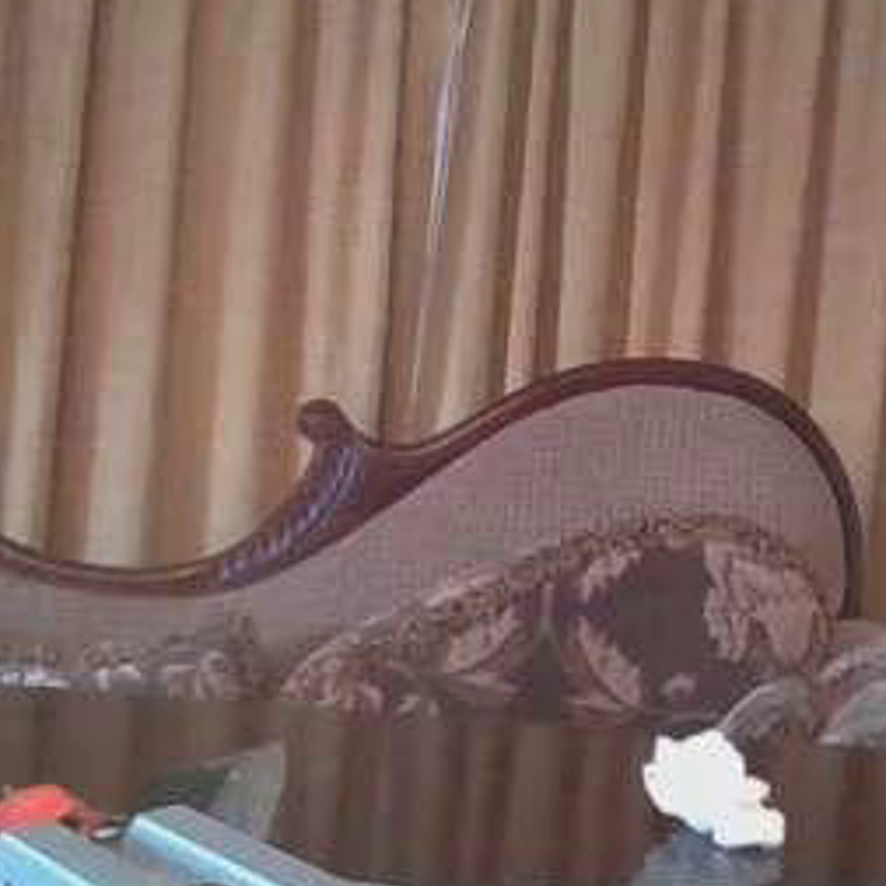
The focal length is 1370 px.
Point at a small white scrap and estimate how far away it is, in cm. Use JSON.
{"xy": [695, 779], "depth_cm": 62.9}
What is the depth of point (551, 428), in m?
1.985
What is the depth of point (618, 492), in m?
1.930
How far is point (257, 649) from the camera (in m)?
1.787
